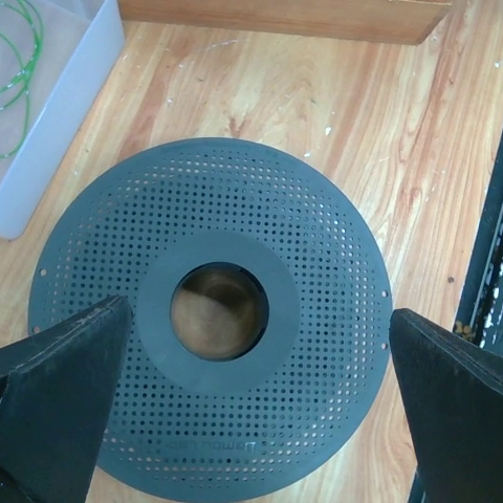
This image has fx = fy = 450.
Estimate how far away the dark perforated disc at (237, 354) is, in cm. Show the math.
Actual size ≈ 19.8 cm
Edge pixels: (136, 155), (300, 477)
Size in pixels = √((300 - 136)² + (477 - 155)²) = 361 px
Distance from the camera = focal length · actual size / size in pixels = 450 · 19.8 / 361 = 24.7 cm
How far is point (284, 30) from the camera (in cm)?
34.9
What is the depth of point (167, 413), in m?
0.23
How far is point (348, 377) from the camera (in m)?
0.25
